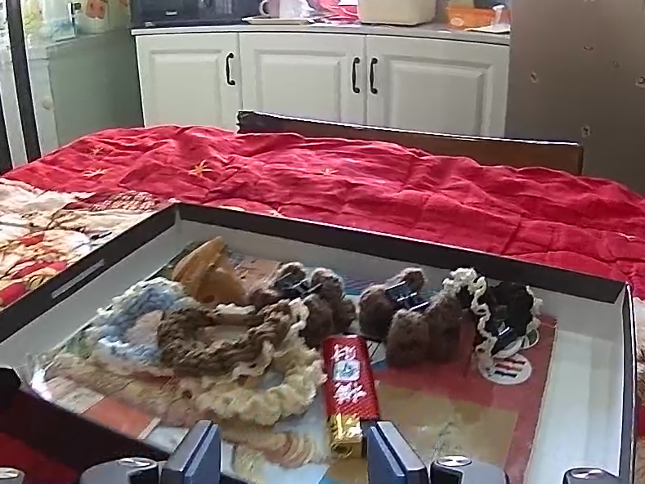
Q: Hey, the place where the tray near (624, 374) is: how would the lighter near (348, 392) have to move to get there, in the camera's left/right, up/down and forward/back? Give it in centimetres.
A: right 13.7, up 0.7, back 2.0
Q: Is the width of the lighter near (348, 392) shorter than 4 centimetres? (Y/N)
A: Y
